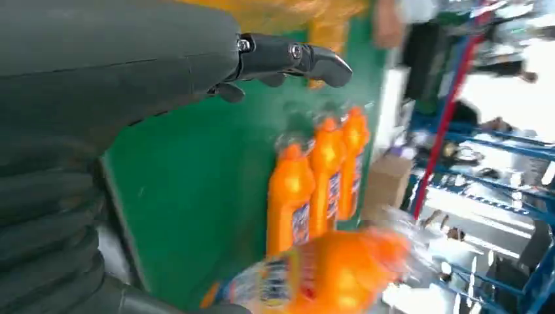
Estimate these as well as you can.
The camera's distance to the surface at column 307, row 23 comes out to 410 mm.
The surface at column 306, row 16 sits 403 mm from the camera.
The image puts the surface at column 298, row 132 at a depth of 487 mm.
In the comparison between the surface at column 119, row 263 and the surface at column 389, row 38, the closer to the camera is the surface at column 119, row 263.
